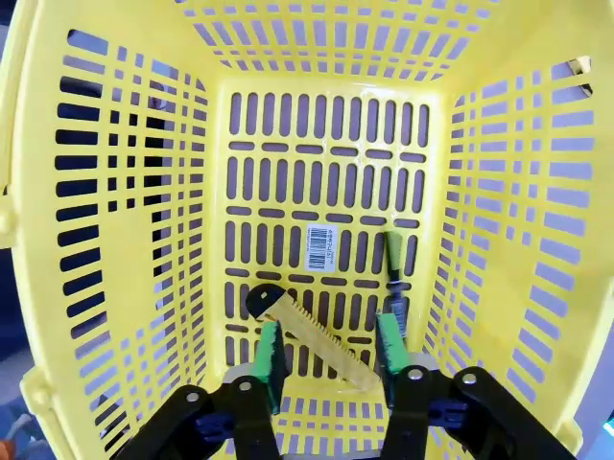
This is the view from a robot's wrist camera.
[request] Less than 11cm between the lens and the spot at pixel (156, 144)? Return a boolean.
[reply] False
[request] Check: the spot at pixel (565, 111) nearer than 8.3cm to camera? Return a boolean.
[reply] False
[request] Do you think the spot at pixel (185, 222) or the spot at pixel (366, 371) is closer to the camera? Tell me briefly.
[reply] Going with the spot at pixel (185, 222).
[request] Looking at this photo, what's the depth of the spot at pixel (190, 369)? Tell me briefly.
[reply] 27.4cm from the camera.
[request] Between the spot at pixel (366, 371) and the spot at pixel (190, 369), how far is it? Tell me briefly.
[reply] Estimated: 15.8cm.
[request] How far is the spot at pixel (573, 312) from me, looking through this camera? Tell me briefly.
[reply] 12.0cm.
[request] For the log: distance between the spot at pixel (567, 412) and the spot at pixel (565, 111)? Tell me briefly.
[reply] roughly 14.0cm
